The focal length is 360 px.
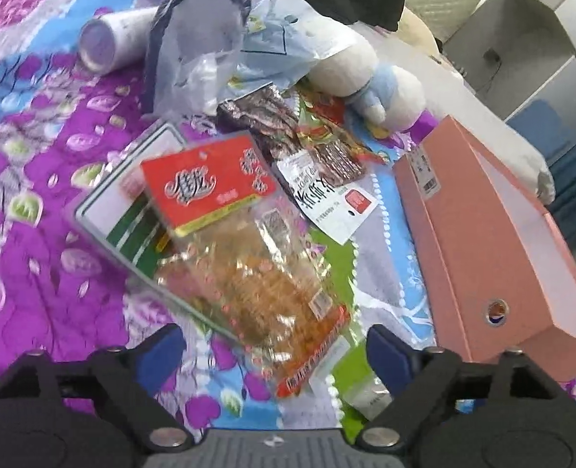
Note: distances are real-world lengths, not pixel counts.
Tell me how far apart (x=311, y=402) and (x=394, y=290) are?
15.8cm

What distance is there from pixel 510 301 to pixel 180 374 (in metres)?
0.270

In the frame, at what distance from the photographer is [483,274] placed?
1.000ft

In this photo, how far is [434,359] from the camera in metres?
0.093

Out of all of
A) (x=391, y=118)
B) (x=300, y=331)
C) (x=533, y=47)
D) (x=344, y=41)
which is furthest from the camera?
(x=533, y=47)

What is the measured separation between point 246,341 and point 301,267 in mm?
68

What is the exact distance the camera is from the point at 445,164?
0.399m

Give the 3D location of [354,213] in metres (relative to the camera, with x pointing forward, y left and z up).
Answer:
(0.364, -0.068, 0.022)

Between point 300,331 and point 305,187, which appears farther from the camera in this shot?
point 305,187

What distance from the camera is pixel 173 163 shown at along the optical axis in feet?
0.650

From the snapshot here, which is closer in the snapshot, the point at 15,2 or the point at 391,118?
the point at 15,2

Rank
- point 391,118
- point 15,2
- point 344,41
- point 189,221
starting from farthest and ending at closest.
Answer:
point 391,118 → point 344,41 → point 15,2 → point 189,221

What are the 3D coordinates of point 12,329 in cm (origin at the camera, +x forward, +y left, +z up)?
(13.0, 13.1, -4.4)

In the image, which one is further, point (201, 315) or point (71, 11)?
point (71, 11)

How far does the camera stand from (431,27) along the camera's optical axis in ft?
5.660

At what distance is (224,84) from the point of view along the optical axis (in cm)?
23.5

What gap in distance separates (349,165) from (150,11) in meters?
0.276

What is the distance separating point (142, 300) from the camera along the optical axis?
0.182 meters

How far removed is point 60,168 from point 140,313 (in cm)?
10.8

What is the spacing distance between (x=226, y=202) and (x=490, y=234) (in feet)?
0.832

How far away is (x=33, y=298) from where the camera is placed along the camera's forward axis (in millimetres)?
145

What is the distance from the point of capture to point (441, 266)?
0.352 m

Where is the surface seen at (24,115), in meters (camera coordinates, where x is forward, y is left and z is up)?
(0.193, 0.184, 0.086)
